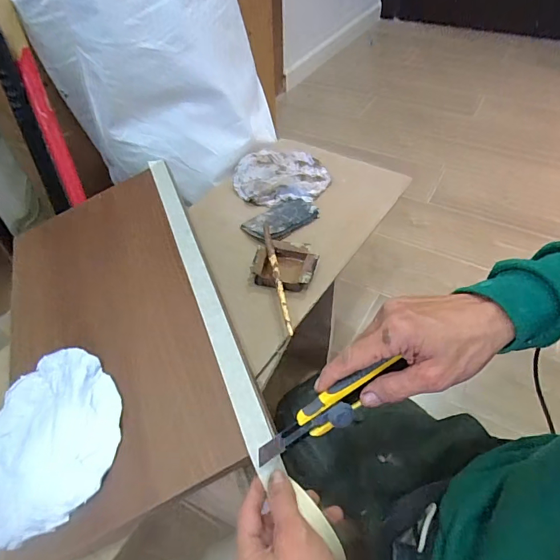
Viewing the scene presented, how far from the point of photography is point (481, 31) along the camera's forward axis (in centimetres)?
198.6

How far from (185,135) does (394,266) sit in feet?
2.10

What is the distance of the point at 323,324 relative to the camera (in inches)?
32.84

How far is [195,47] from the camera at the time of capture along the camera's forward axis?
2.148ft

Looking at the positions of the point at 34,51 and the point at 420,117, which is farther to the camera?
the point at 420,117

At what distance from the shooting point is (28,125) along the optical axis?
2.187 feet

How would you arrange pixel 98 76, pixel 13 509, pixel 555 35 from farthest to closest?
pixel 555 35 → pixel 98 76 → pixel 13 509

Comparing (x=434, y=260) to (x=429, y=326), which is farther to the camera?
(x=434, y=260)

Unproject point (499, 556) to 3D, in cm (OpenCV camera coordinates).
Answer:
(17.6, 22.2, 33.2)

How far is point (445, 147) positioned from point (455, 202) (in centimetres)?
31.8

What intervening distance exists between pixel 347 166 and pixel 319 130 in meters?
0.87

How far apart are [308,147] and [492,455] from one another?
63.8cm

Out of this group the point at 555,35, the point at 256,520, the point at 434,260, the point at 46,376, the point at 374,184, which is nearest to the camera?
the point at 256,520

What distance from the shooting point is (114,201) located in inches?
24.05

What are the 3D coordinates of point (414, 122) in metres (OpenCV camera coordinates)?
(0.534, -0.625, 1.644)

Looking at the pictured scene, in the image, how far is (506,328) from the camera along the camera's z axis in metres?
0.31

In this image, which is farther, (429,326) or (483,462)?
(483,462)

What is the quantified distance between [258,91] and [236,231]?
33.7cm

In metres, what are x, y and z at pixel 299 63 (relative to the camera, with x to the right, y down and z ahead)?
(0.096, -1.062, 2.024)

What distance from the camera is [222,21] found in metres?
0.70

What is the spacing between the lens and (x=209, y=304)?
47.9 cm

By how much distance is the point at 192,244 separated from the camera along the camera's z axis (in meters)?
0.53
